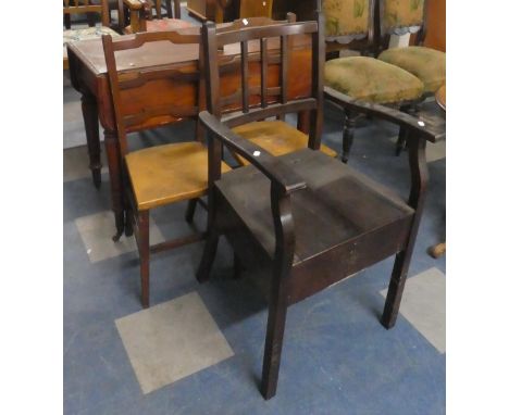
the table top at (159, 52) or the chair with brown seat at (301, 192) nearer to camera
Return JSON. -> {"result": "chair with brown seat"}
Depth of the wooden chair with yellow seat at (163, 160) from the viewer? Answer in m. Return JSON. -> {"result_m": 2.27}
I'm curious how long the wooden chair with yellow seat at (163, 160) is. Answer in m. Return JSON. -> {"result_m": 0.88}
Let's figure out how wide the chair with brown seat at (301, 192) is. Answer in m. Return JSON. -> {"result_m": 0.69}
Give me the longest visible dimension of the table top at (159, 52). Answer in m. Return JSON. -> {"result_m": 0.80}
